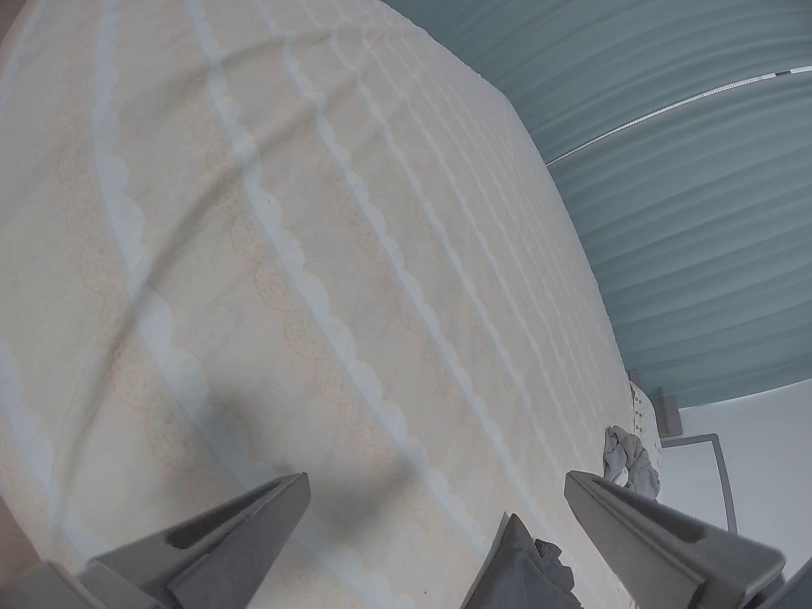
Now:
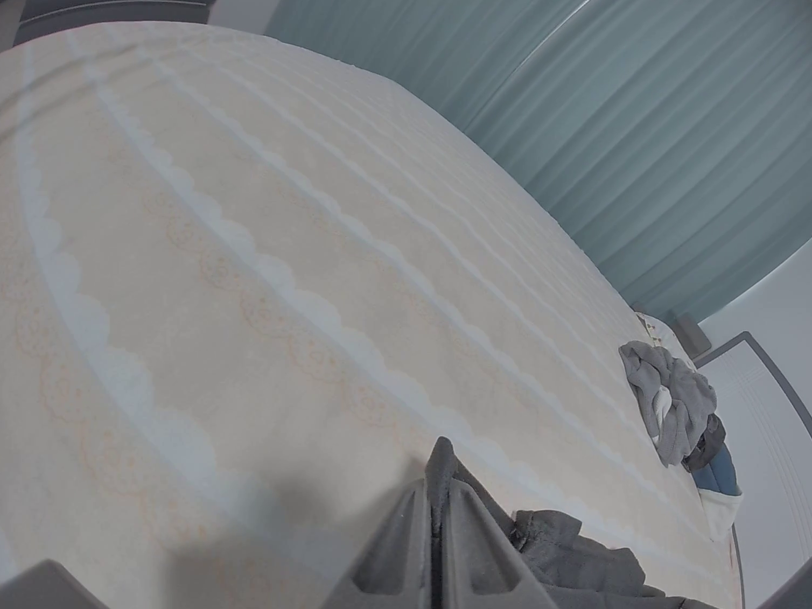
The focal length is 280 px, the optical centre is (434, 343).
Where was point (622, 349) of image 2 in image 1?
[607, 430]
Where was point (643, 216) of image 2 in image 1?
[672, 301]
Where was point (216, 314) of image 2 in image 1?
[465, 442]
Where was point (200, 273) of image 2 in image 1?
[457, 415]
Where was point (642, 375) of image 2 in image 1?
[614, 455]
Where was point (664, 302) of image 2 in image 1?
[658, 379]
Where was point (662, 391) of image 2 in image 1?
[623, 472]
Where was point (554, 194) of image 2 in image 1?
[604, 253]
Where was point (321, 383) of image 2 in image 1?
[494, 474]
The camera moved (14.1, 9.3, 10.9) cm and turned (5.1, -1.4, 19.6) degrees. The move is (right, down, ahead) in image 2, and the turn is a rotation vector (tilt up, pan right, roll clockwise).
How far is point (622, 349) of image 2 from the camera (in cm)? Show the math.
In image 1: (607, 430)
Lens distortion: too large to triangulate
Depth ≈ 46.5 cm
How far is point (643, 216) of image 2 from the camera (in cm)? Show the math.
In image 1: (672, 301)
Lens distortion: too large to triangulate
Depth ≈ 114.1 cm
